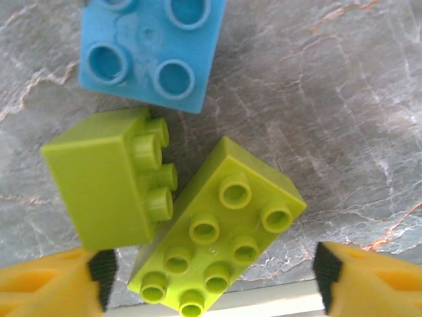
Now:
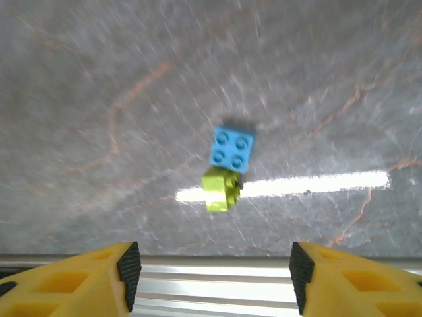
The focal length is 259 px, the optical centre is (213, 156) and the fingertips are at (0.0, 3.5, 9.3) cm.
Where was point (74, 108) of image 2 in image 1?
out of view
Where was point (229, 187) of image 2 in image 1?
[144, 169]
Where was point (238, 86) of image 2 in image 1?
out of view
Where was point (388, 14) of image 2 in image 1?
out of view
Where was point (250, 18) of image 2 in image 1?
out of view
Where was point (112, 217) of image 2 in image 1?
out of view
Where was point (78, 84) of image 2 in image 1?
out of view
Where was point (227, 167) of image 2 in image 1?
[141, 94]
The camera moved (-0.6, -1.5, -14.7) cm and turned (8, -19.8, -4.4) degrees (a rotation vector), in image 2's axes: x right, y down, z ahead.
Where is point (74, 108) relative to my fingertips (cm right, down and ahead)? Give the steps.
Same point in image 1: out of view, so can't triangulate
Depth by eye ≈ 27.0 cm
Right of the camera = (x − centre x) × depth ÷ focal length = (74 − 213) × 27.0 ÷ 259 = -14.5 cm
Down from the camera = (y − centre y) × depth ÷ focal length = (108 − 156) × 27.0 ÷ 259 = -5.0 cm
From the fingertips = (right, down, depth) − fingertips = (-14.5, -5.0, 27.0) − (0.0, 3.5, 9.3) = (-14.5, -8.5, 17.7) cm
Would closing now pinch that exact spot? no
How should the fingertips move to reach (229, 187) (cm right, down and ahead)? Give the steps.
Same point in image 1: (144, 169)
Lens distortion: too large to triangulate
Depth by eye ≈ 21.7 cm
Right of the camera = (x − centre x) × depth ÷ focal length = (229 − 213) × 21.7 ÷ 259 = 1.3 cm
Down from the camera = (y − centre y) × depth ÷ focal length = (187 − 156) × 21.7 ÷ 259 = 2.6 cm
From the fingertips = (right, down, depth) − fingertips = (1.3, 2.6, 21.7) − (0.0, 3.5, 9.3) = (1.3, -0.9, 12.4) cm
Would closing now pinch that exact spot? no
